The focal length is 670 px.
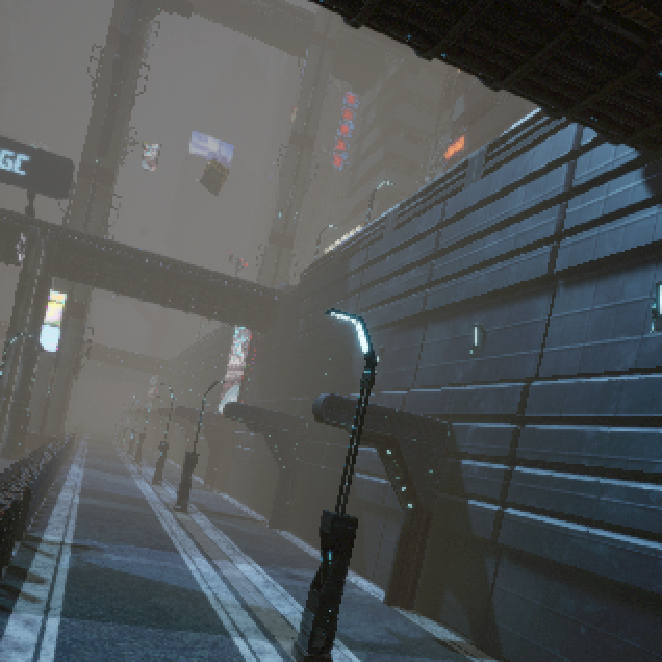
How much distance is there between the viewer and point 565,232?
1521cm

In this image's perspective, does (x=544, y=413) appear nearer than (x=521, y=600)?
No

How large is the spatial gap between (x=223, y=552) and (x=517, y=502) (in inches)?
374

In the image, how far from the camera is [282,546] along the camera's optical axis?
2274 cm

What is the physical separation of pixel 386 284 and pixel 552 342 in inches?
401

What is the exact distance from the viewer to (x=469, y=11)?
35.1 feet

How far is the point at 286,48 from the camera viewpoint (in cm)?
7009

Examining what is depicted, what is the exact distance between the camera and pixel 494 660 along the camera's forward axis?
12.7m

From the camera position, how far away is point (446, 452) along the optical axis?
17.1m

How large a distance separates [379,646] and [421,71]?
63359 mm

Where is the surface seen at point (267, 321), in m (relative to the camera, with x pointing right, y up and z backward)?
(-3.66, 0.23, -39.04)

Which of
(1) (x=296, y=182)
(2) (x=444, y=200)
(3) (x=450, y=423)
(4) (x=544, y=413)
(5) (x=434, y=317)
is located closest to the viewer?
(4) (x=544, y=413)

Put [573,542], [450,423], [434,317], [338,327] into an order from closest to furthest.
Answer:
1. [573,542]
2. [450,423]
3. [434,317]
4. [338,327]

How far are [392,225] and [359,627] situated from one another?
55.1 feet

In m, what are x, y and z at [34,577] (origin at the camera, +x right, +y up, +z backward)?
(-5.63, -4.69, -11.89)

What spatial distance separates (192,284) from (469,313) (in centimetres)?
2238

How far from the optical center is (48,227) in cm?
3571

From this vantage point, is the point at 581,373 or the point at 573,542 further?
the point at 581,373

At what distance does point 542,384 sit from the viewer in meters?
14.2

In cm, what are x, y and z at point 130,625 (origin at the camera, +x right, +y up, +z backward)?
(-330, -483, -1016)

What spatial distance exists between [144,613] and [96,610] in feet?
2.80

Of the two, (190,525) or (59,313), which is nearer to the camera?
(190,525)

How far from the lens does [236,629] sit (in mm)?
11156
